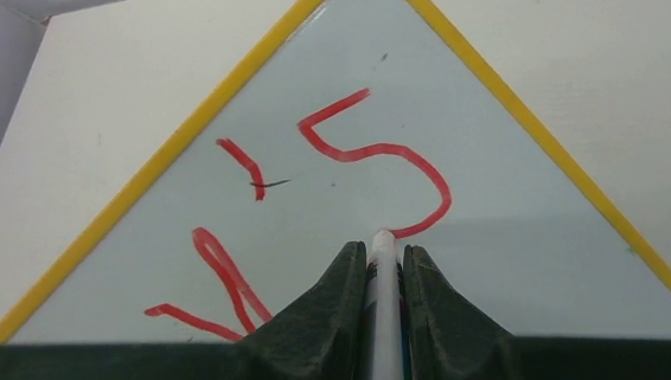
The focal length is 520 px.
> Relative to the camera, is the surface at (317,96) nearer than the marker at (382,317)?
no
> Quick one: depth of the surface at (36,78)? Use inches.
27.9 in
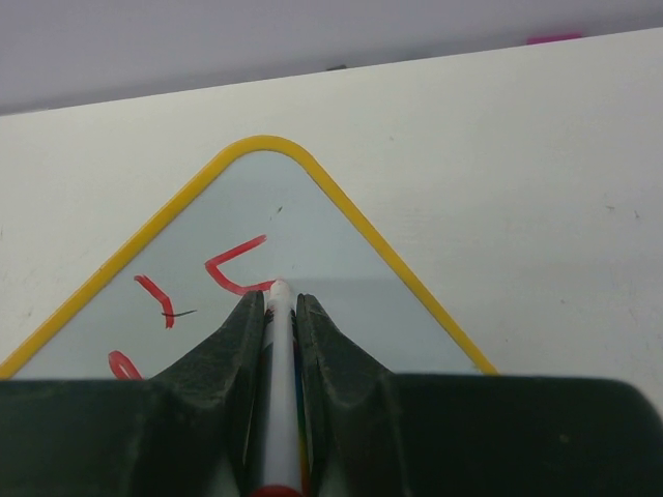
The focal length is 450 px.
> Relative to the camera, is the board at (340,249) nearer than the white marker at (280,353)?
no
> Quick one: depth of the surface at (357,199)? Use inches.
15.9 in
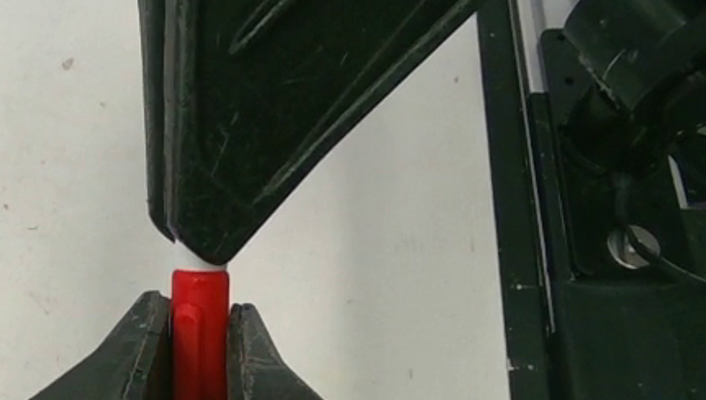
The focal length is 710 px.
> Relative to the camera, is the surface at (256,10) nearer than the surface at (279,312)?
yes
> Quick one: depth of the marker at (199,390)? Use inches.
4.9 in
